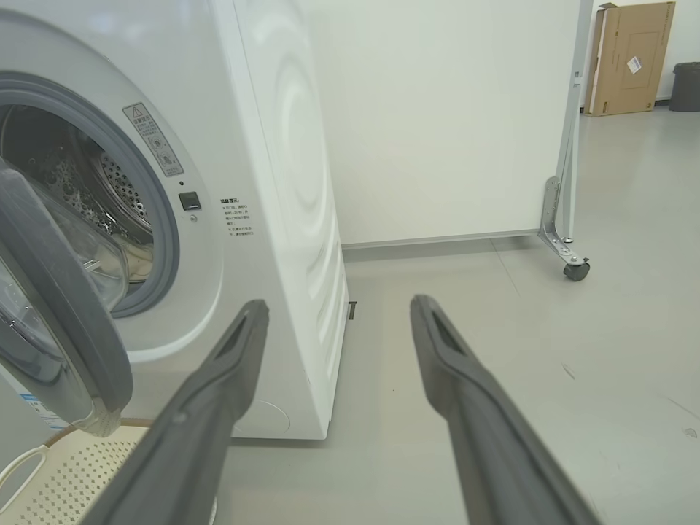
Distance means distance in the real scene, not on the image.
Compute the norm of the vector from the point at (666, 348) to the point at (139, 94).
99.0 cm
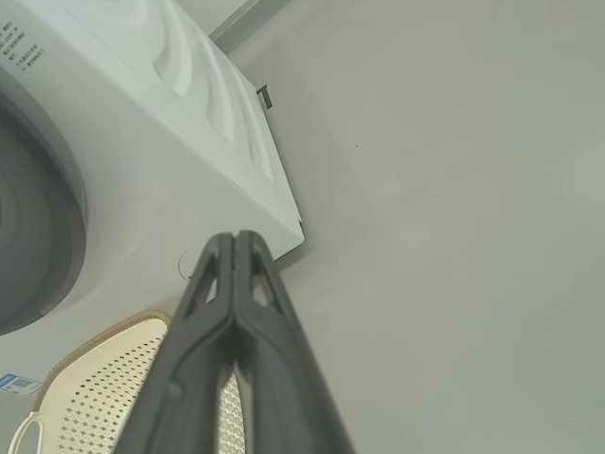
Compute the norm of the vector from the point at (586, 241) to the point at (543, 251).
3.8 cm
